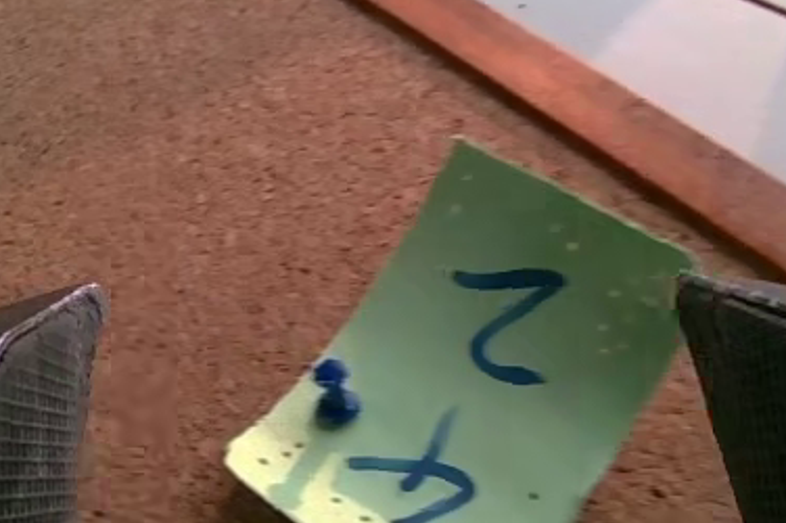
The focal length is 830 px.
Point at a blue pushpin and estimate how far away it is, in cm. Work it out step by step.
Location: (337, 411)
Endpoints: (333, 358), (340, 424)
Apparent span = √((340 − 333)² + (424 − 358)²) = 66 px
Physical span ≈ 1.2 cm
Depth = focal length × physical span ÷ apparent span = 830 × 1.2 ÷ 66 = 15.1 cm
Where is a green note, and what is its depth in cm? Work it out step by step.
Location: (448, 494)
Endpoints: (364, 301), (603, 474)
Apparent span = √((603 − 364)² + (474 − 301)²) = 295 px
Physical span ≈ 5.0 cm
Depth = focal length × physical span ÷ apparent span = 830 × 5.0 ÷ 295 = 14.1 cm
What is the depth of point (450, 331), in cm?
14.3
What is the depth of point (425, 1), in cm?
19.8
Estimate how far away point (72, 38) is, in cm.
20.8
